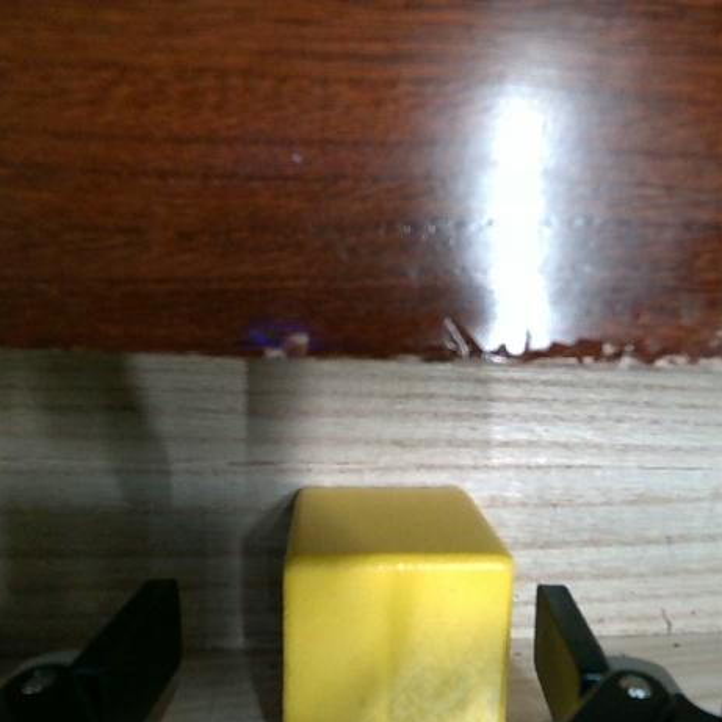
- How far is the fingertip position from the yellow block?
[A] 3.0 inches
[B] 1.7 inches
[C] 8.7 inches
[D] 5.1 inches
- B
